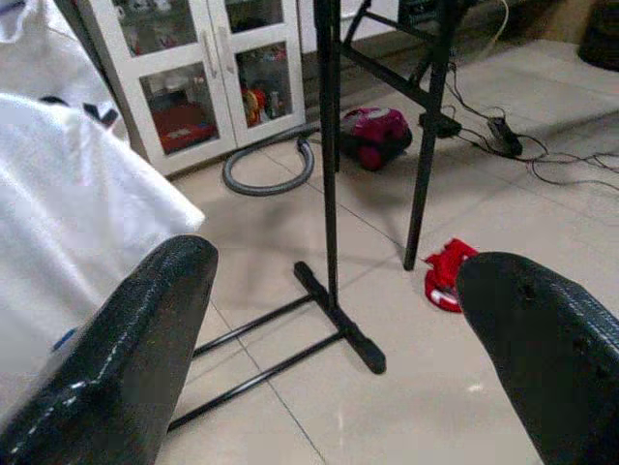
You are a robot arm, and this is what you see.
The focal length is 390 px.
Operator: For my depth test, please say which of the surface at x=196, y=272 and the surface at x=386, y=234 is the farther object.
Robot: The surface at x=386, y=234
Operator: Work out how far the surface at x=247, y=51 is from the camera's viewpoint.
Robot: Roughly 1386 mm
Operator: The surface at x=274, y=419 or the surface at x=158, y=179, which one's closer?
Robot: The surface at x=158, y=179
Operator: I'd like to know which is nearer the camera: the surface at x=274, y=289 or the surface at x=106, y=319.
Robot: The surface at x=106, y=319
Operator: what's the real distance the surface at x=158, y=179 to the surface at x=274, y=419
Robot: Roughly 597 mm
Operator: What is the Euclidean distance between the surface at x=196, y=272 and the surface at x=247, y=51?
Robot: Roughly 1460 mm
